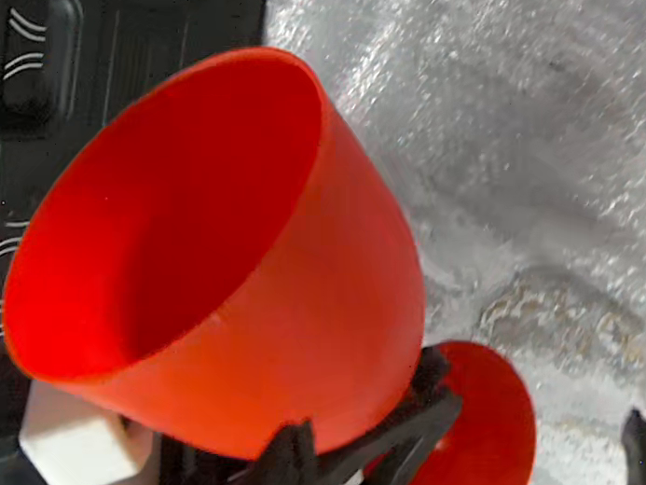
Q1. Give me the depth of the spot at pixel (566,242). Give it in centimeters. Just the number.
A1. 30

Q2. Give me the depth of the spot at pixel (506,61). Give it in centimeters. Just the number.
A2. 32

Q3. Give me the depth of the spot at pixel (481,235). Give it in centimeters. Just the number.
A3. 35

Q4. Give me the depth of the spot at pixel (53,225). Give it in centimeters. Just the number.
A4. 20

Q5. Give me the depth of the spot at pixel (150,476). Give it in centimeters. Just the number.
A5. 23

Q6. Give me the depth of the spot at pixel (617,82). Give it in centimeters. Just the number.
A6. 27

